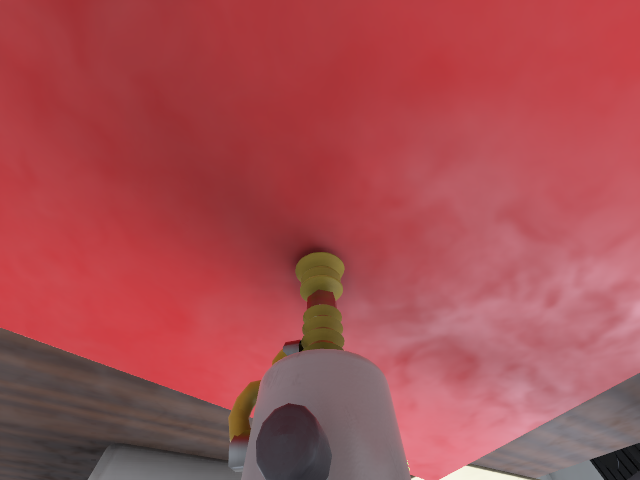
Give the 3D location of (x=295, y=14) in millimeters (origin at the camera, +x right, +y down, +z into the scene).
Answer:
(-8, -74, 80)

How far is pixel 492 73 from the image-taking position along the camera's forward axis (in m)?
0.085

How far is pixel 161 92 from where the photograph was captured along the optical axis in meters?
0.092

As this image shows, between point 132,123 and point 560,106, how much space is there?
162 mm

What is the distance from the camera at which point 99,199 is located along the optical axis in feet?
0.366

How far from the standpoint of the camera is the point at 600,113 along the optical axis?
89 millimetres

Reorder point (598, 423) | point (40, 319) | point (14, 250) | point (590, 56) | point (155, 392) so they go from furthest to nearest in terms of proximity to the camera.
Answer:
point (598, 423) → point (155, 392) → point (40, 319) → point (14, 250) → point (590, 56)

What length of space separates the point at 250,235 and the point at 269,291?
3.4cm

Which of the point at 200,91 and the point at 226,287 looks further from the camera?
the point at 226,287

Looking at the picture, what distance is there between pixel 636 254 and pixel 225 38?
0.647 ft

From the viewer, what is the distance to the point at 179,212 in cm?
11.3

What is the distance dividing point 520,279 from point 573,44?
0.313 feet

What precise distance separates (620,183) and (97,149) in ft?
0.710

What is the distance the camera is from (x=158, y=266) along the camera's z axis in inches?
4.99

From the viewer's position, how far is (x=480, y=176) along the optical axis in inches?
3.96

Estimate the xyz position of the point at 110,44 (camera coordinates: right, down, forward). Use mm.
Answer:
(-74, -69, 86)

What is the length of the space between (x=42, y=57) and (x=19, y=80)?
0.047ft

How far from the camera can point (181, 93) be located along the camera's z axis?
0.092 meters

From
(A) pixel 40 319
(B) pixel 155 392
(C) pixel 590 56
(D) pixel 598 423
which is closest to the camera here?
(C) pixel 590 56

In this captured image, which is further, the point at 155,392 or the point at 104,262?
the point at 155,392

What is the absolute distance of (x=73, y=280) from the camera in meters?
0.133

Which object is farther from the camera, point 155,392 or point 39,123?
point 155,392

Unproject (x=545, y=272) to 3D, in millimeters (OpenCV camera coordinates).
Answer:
(110, 16, 119)
